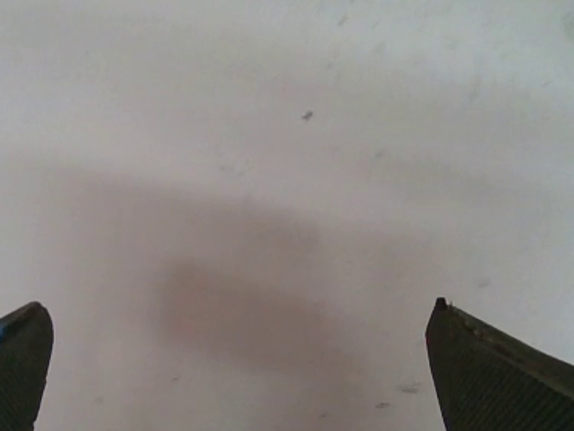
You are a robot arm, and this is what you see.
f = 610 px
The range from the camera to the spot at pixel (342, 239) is 9.0 in.
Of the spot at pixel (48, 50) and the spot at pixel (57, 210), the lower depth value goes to the spot at pixel (57, 210).
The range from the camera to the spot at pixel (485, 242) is 9.0 in.
